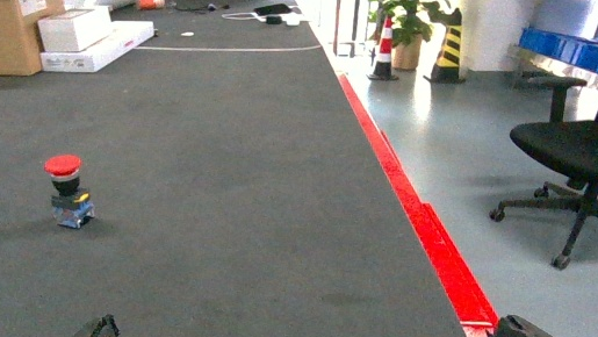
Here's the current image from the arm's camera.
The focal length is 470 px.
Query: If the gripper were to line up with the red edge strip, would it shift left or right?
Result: right
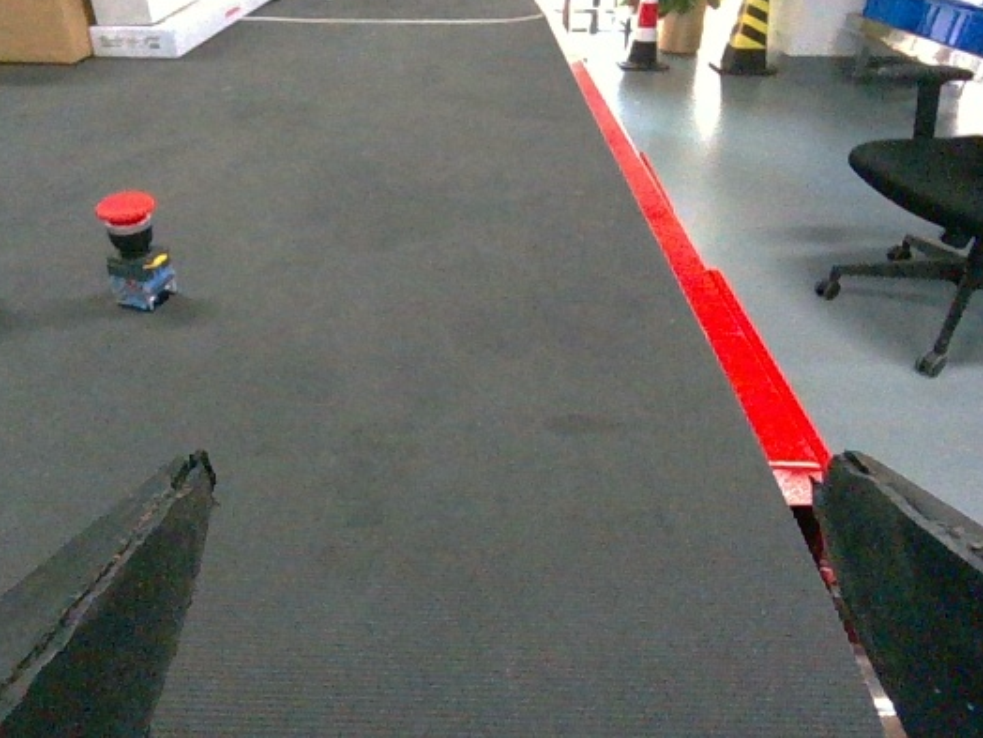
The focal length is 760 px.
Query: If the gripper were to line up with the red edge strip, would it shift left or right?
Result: right
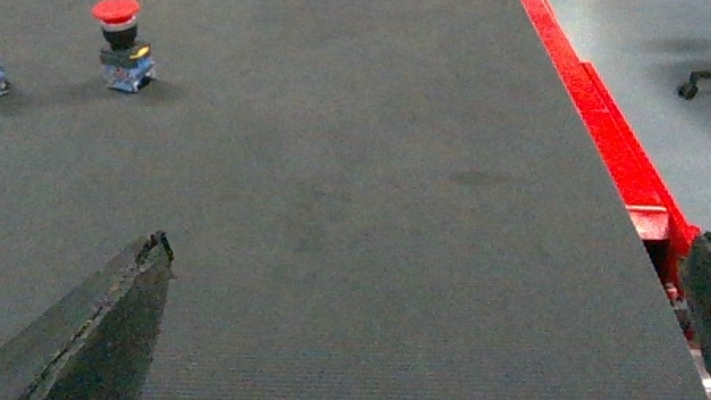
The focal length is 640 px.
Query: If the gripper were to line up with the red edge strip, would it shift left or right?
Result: right
